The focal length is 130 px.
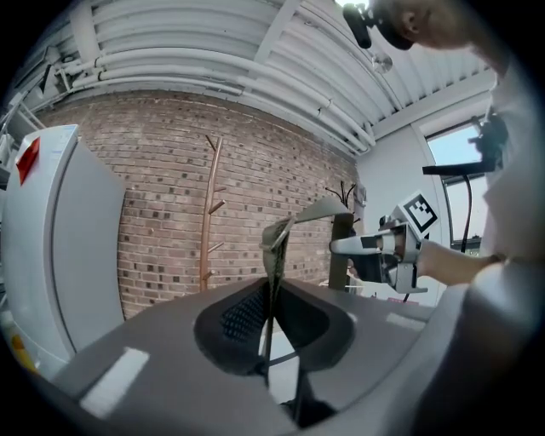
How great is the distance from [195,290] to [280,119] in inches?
70.95

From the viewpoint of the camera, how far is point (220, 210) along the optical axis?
0.865m

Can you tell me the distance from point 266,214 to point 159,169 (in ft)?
2.848

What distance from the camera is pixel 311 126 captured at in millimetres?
1396

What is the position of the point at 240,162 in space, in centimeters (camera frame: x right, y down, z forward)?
(-24.9, -44.7, 97.9)

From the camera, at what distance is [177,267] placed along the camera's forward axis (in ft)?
2.266

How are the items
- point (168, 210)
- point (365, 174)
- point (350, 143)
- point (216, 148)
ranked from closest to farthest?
point (216, 148) < point (168, 210) < point (350, 143) < point (365, 174)

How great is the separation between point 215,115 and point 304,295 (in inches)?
54.99

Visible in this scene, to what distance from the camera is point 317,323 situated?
0.055m

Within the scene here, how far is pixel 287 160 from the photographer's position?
119.8 cm

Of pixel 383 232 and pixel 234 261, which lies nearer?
pixel 383 232

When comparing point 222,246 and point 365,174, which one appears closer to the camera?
point 222,246

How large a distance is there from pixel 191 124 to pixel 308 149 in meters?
1.232

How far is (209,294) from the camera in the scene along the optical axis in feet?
0.215

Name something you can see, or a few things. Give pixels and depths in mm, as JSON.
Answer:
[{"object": "webbing", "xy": [274, 248], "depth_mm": 97}]

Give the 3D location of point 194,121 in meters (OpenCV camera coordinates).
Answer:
(-0.647, -0.811, 0.838)

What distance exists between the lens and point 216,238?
831 millimetres

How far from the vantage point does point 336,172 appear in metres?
1.567
